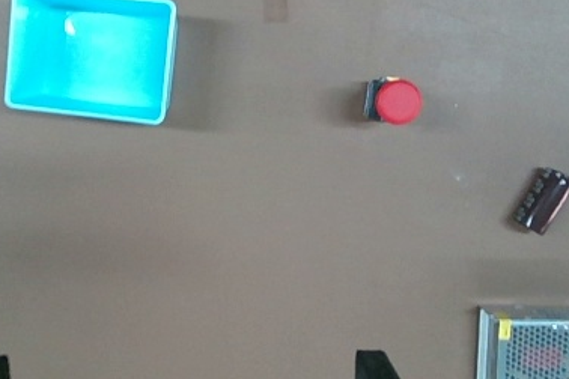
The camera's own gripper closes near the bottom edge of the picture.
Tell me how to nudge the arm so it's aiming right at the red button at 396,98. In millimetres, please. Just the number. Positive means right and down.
(156, -74)
